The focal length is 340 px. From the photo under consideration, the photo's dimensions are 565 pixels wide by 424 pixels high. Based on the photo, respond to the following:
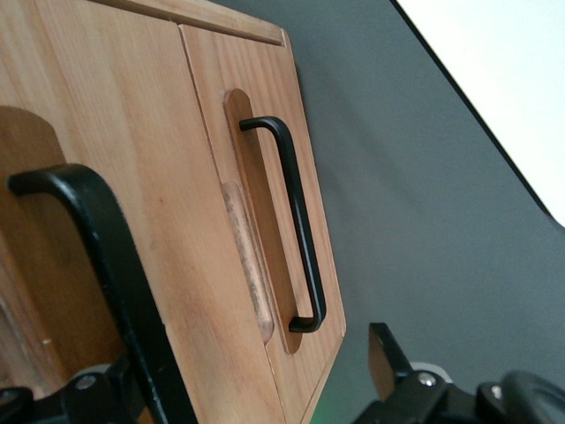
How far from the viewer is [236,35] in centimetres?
25.0

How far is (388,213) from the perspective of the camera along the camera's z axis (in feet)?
1.139

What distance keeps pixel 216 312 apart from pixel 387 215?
0.217m

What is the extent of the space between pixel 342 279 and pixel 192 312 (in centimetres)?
24.7

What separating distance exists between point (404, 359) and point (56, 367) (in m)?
0.113

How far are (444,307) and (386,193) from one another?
0.449 ft

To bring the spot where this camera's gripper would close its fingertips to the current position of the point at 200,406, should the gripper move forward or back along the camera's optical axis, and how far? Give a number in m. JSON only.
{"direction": "forward", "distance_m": 0.019}

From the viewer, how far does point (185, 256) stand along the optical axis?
176mm

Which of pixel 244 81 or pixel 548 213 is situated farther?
pixel 548 213

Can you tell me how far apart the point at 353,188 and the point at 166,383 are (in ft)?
0.909

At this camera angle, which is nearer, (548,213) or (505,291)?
(548,213)

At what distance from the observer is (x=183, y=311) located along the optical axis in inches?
6.71

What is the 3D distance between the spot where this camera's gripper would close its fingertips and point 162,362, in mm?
52

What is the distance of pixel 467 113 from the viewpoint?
291 mm

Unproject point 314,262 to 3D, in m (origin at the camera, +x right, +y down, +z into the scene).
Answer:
(0.022, 0.039, 0.264)

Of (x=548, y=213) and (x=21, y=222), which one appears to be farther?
(x=548, y=213)

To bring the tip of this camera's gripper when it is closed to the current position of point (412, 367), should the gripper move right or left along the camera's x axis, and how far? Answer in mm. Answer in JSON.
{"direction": "right", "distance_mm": 49}

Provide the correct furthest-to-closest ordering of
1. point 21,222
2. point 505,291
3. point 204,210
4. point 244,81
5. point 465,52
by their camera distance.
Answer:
1. point 505,291
2. point 465,52
3. point 244,81
4. point 204,210
5. point 21,222

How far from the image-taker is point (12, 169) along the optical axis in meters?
0.107

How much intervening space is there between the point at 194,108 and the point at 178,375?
0.139 m

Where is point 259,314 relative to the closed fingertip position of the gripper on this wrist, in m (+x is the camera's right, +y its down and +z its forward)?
(-0.009, 0.017, 0.081)

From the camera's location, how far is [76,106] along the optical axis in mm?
129

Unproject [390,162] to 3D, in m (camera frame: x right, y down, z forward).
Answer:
(0.101, -0.048, 0.331)

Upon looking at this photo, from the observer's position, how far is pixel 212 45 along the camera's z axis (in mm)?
214

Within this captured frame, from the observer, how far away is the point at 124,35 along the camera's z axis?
15.2 centimetres

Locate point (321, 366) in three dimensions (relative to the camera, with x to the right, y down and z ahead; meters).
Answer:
(0.034, 0.150, 0.330)

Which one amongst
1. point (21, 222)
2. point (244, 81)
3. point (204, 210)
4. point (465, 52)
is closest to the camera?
point (21, 222)
